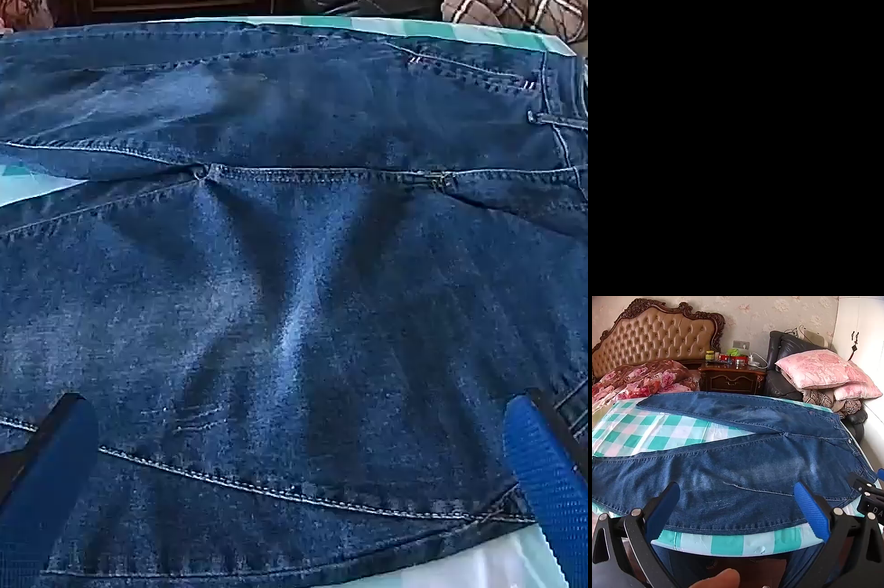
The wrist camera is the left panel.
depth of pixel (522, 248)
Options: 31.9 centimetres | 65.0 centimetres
31.9 centimetres
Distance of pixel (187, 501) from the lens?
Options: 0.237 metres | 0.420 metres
0.237 metres
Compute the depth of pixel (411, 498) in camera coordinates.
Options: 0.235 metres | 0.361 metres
0.235 metres
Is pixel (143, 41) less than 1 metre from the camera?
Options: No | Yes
Yes
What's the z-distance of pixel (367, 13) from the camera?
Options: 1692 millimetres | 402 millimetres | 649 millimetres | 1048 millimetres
649 millimetres
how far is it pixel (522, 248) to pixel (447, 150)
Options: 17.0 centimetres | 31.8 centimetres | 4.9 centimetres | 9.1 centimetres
9.1 centimetres
